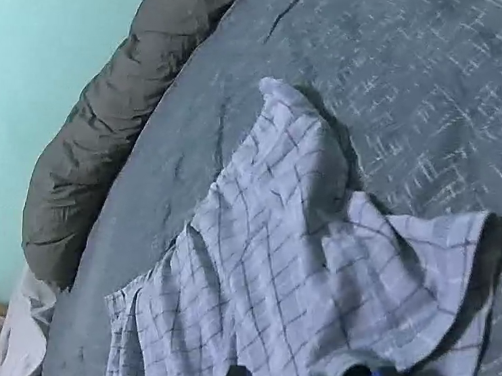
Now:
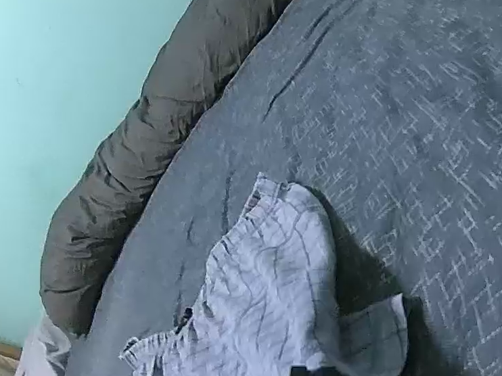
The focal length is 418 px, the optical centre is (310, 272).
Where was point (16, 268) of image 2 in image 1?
[0, 222]
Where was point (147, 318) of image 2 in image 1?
[129, 268]
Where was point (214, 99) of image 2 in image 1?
[207, 31]
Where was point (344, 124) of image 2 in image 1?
[374, 28]
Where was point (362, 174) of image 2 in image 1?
[407, 80]
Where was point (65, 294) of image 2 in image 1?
[48, 245]
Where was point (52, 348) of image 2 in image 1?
[37, 303]
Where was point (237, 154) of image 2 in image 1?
[233, 80]
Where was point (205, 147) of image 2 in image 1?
[197, 80]
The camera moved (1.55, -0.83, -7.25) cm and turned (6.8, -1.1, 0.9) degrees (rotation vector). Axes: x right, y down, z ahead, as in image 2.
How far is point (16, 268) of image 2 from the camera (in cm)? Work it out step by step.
Match in image 1: (0, 222)
Lens distortion: too large to triangulate
Depth ≈ 144.9 cm
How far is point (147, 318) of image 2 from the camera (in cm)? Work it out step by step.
Match in image 1: (129, 268)
Lens distortion: too large to triangulate
Depth ≈ 56.6 cm
